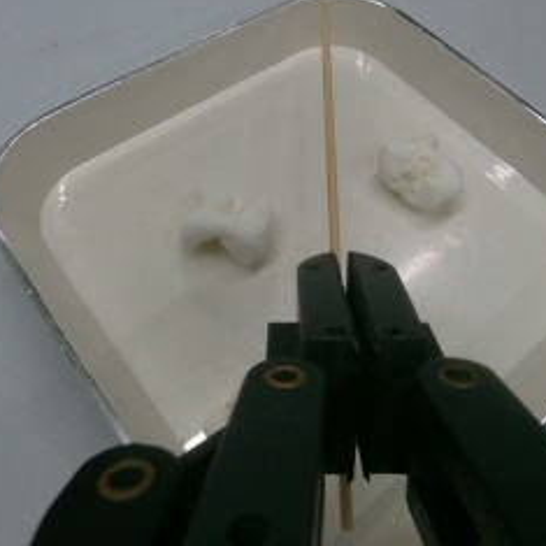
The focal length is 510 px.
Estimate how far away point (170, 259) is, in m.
0.146
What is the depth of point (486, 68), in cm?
19.7
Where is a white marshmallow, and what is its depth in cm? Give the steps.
Pixel: (421, 177)
Edges: (397, 144), (441, 203)
Apparent size = √((441 - 397)² + (203 - 144)²) = 74 px
Actual size ≈ 2.2 cm
Depth = focal length · actual size / apparent size = 510 · 2.2 / 74 = 15.2 cm
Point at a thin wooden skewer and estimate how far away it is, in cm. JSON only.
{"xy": [326, 15], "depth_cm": 18.4}
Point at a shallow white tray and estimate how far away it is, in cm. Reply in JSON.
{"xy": [535, 266], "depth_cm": 15.1}
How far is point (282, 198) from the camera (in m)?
0.158
